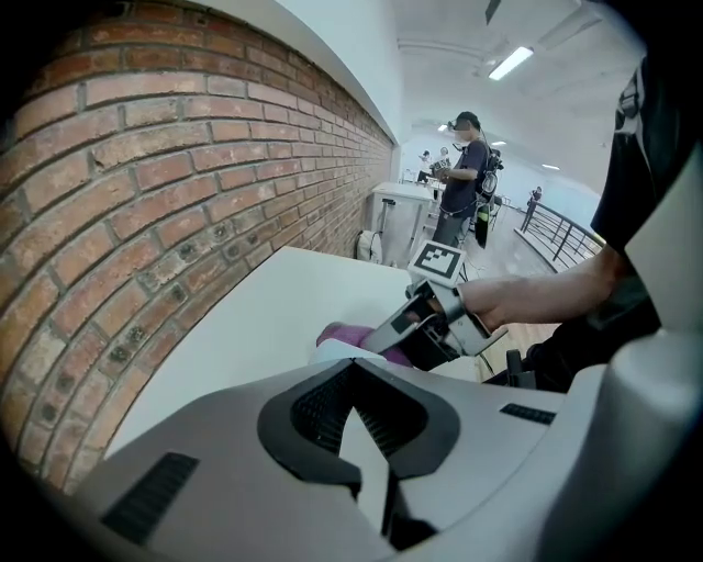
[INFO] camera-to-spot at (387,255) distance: 225 cm
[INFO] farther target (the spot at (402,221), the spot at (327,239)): the spot at (402,221)
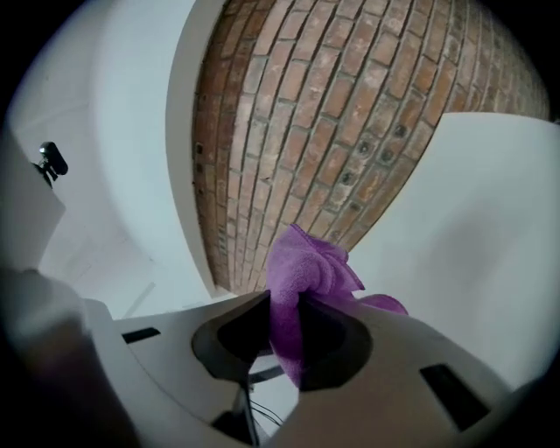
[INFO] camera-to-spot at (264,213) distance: 49 cm
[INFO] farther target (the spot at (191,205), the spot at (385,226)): the spot at (191,205)
